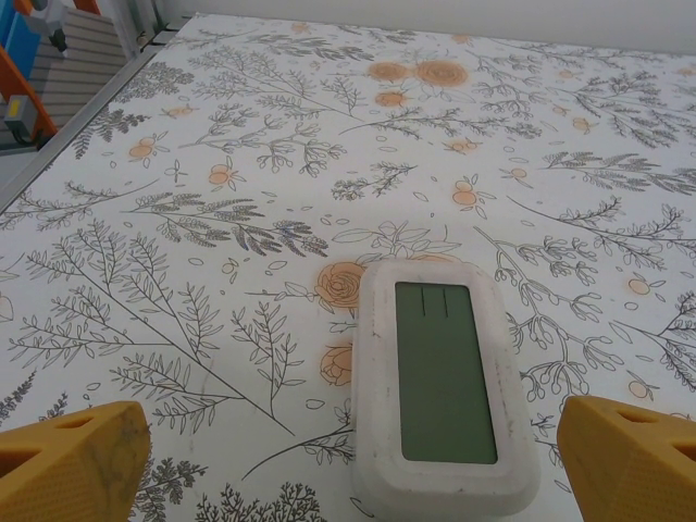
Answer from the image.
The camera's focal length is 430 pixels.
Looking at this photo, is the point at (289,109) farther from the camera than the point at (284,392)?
Yes.
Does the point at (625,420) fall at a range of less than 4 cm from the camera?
No.
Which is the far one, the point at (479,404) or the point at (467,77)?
The point at (467,77).
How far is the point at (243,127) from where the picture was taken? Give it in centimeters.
27.9 cm.
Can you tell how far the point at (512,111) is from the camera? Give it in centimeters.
29.4 cm.
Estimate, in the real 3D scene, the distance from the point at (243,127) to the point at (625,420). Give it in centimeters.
26.1 cm.
